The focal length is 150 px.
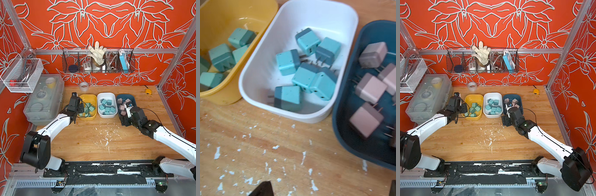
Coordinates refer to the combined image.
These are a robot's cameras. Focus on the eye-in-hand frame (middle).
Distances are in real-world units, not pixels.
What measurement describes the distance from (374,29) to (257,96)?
0.254 metres

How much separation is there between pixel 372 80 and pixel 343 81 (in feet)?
0.238

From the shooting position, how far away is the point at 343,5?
28.6cm

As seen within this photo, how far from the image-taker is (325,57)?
30.0 cm

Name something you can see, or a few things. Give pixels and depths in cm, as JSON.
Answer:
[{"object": "white tray", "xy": [318, 8], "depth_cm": 31.7}]

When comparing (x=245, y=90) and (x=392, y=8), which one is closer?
(x=245, y=90)

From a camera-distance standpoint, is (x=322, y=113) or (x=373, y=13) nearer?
(x=322, y=113)

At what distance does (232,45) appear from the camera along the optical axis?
384 millimetres

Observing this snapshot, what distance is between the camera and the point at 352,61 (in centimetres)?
23.0

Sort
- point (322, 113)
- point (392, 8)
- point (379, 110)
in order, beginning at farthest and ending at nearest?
point (392, 8)
point (379, 110)
point (322, 113)

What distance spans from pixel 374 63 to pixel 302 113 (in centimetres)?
16.6

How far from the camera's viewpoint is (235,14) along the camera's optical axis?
43.9cm

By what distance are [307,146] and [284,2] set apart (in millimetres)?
387

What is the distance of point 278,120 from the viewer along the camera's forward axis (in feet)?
0.952

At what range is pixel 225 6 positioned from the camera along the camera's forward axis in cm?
42.3

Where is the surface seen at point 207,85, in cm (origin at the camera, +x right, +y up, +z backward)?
(-16.3, 2.0, -32.1)

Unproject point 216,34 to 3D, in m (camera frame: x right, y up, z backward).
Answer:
(-0.190, 0.144, -0.420)

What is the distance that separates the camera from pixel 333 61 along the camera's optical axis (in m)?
0.310
